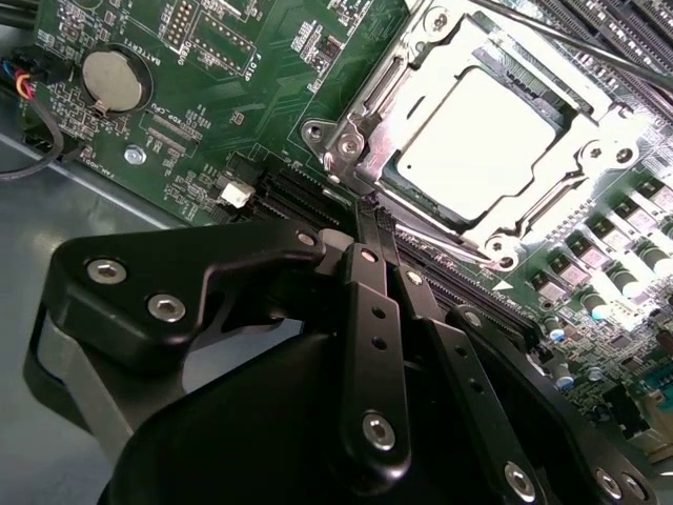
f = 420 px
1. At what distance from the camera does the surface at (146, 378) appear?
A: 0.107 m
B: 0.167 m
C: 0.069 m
C
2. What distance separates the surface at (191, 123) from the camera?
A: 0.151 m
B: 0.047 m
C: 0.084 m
A
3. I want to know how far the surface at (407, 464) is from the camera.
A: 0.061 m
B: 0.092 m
A
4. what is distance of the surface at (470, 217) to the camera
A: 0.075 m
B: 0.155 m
B
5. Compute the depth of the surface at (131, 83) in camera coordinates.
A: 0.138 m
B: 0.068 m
A
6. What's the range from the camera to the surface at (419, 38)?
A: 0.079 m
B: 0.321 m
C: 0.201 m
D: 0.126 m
D
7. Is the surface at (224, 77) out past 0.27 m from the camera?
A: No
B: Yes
A
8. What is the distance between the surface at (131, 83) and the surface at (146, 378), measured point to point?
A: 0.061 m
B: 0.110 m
B
